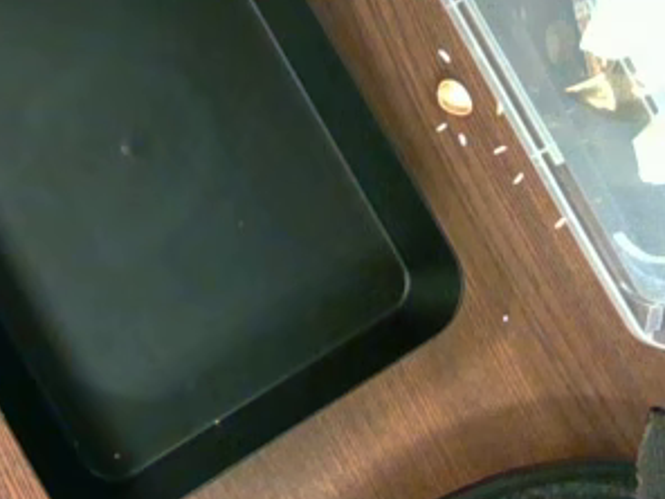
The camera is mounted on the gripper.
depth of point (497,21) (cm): 36.5
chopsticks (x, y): not in this picture
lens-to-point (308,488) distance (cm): 33.8
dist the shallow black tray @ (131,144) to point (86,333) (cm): 8.6
